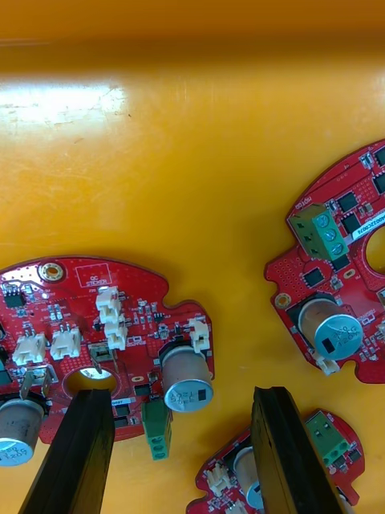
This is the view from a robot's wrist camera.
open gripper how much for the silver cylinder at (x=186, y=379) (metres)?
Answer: 0.016 meters
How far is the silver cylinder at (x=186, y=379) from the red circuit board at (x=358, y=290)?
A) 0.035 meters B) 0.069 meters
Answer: B
